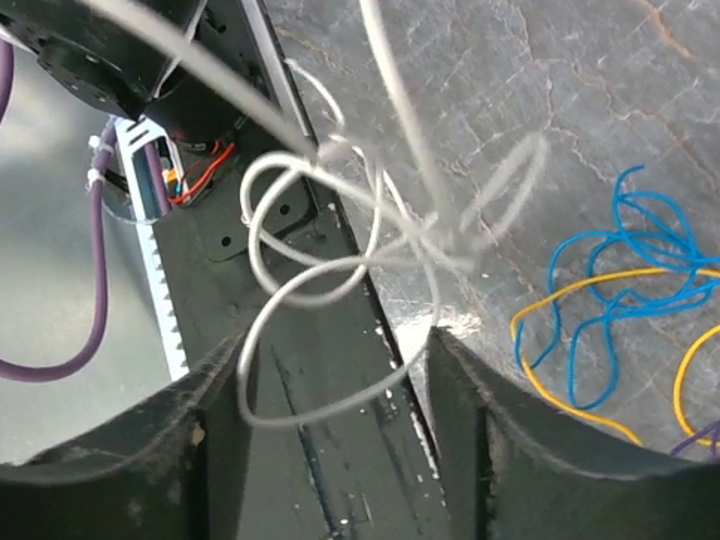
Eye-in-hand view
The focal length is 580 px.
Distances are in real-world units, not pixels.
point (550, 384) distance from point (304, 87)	219 millimeters.
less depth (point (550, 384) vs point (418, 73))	Point (550, 384).
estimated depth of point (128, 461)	71 millimeters.
